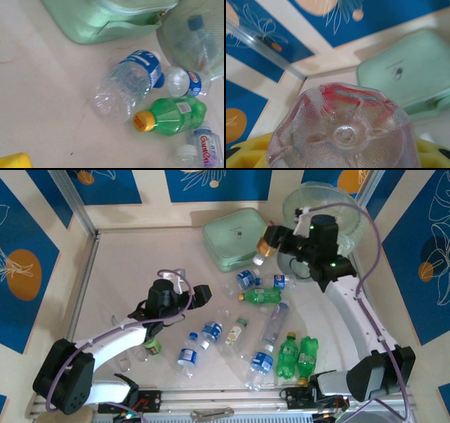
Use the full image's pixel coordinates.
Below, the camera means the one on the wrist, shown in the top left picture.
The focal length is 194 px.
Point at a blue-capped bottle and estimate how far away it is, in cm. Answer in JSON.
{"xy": [195, 22], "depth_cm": 39.2}
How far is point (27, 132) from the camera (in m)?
0.203
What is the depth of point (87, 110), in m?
0.262
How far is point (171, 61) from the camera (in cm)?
45.3
